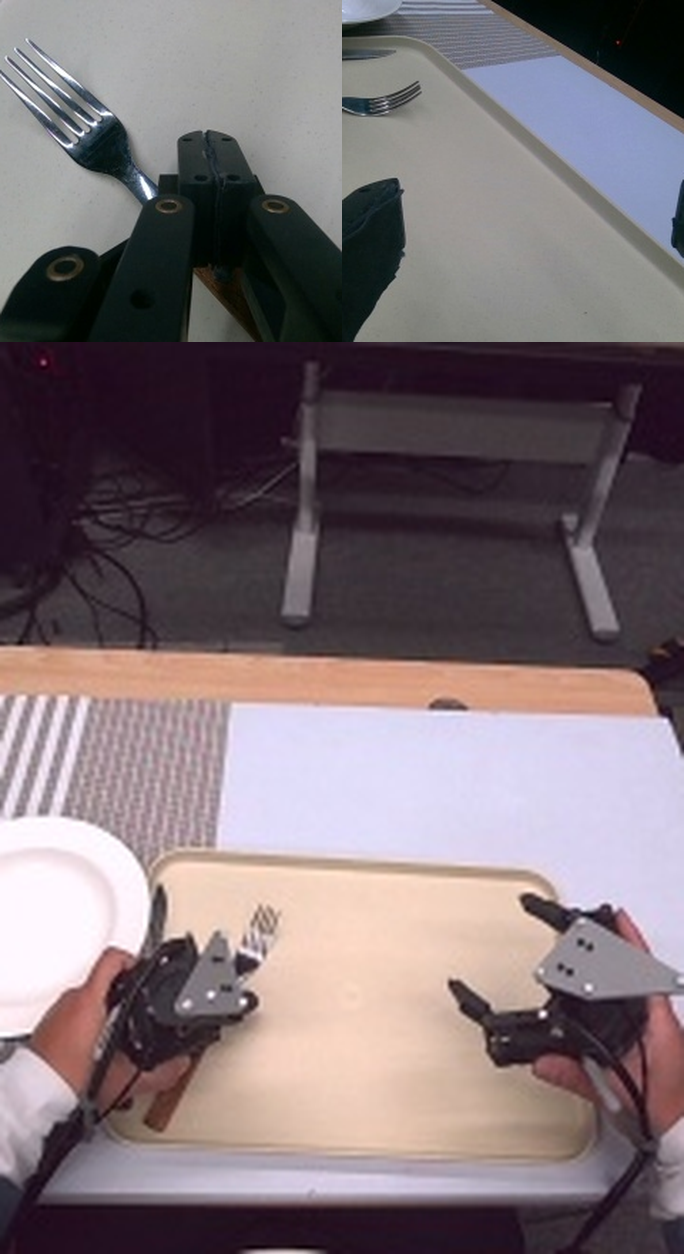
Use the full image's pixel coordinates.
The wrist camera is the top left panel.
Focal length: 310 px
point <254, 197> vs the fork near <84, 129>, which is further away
fork near <84, 129>
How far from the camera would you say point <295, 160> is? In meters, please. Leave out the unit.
0.105
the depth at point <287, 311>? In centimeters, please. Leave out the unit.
5.8
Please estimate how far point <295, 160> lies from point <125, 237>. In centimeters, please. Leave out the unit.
6.4
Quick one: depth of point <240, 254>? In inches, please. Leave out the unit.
3.3
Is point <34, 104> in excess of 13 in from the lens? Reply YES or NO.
NO
